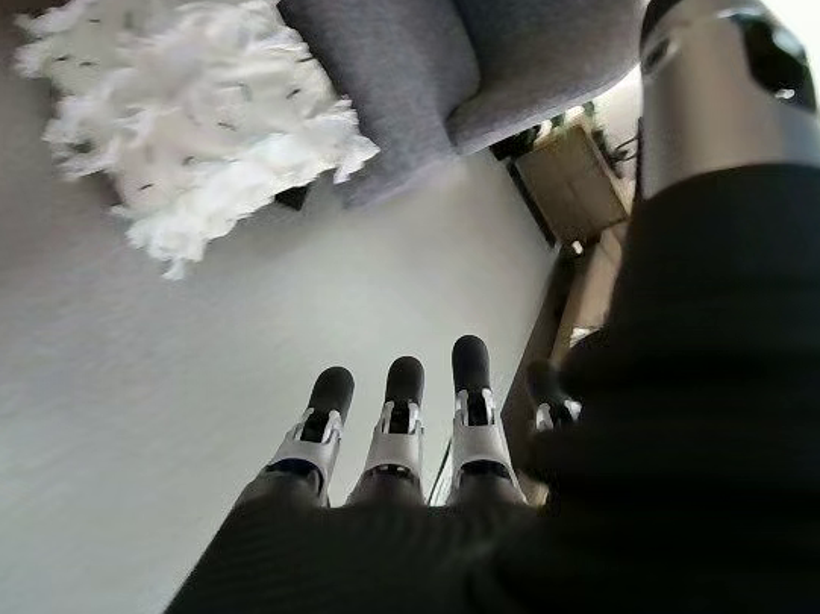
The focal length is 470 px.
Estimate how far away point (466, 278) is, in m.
1.488
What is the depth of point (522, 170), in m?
2.170
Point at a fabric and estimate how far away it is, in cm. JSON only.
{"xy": [199, 99], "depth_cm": 59.9}
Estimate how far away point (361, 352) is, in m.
1.022
